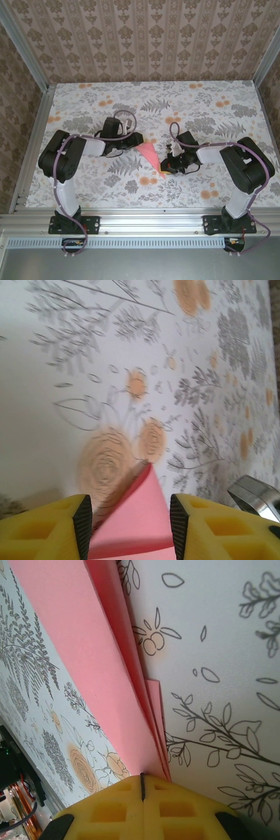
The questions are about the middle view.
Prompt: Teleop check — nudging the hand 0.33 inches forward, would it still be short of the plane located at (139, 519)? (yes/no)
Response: yes

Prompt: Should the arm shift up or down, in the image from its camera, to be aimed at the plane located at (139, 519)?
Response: down

